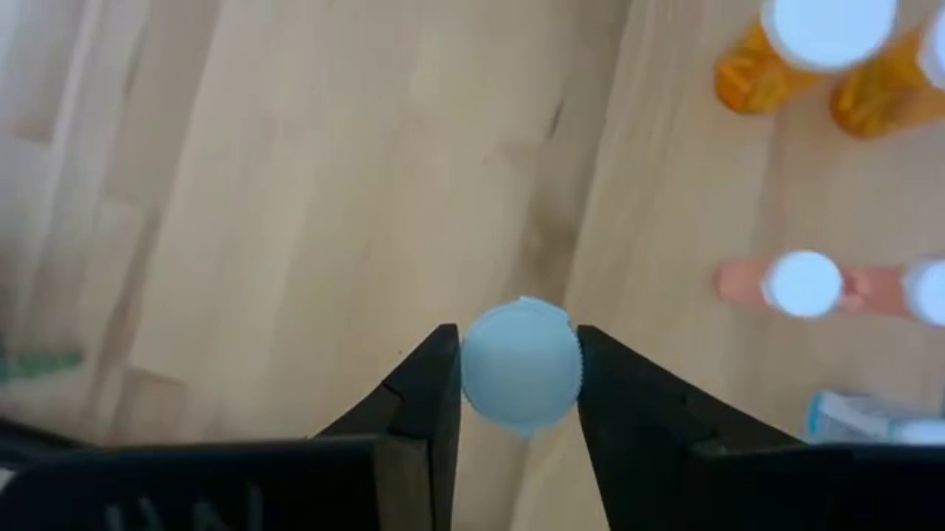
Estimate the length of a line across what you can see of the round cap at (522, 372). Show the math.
Physical size ~ 2.7 cm
Edges: (495, 309), (546, 425)
Size in pixels = sqrt((546 - 495)**2 + (425 - 309)**2) = 127 px
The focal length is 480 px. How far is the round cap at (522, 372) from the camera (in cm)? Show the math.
Distance from the camera = focal length * physical size / size in pixels = 480 * 2.7 / 127 = 10.2 cm
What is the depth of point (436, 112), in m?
0.308
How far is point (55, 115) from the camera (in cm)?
32.9
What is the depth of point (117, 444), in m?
0.320
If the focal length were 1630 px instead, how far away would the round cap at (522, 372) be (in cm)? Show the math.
Distance from the camera = focal length * physical size / size in pixels = 1630 * 2.7 / 127 = 34.7 cm
